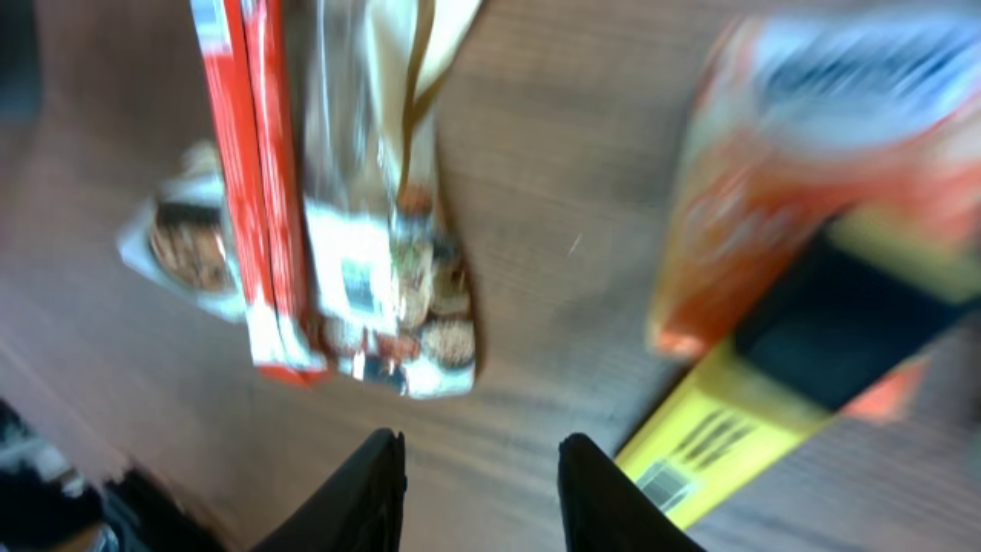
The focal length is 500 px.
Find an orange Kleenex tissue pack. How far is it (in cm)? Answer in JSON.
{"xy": [836, 123], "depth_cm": 9.1}
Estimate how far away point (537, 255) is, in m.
0.16
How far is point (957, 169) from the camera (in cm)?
8.4
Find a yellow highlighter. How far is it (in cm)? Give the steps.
Position in the image: (874, 290)
Opposite edges: (754, 308), (835, 412)
Apparent size = √((835 - 754)² + (412 - 308)²) = 132 px
Real size ≈ 2.3 cm
Distance from the camera = focal length × real size / apparent size = 500 × 2.3 / 132 = 8.7 cm
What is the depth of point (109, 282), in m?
0.31
